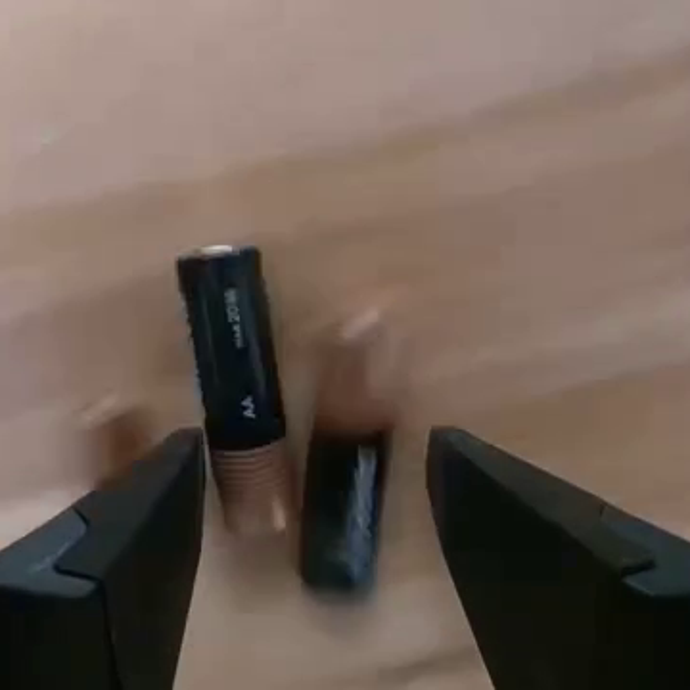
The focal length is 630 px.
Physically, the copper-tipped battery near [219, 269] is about 5.3 centimeters in length.
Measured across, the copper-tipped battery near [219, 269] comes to 1.3 centimeters.
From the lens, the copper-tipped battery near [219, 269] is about 10.3 centimeters away.
